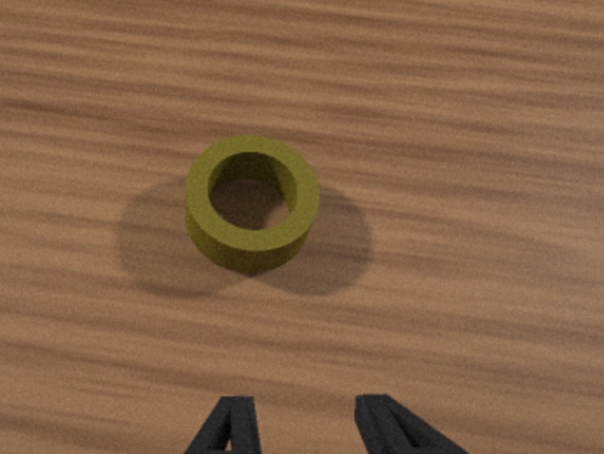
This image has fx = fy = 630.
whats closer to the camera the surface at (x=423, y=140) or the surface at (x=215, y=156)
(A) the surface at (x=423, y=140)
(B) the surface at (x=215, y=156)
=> (B)
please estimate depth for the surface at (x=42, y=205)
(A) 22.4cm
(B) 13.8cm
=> (A)
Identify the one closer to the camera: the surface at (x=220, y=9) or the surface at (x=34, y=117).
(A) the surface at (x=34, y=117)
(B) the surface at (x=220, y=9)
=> (A)
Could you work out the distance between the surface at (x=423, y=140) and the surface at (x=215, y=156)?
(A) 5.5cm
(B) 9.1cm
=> (B)
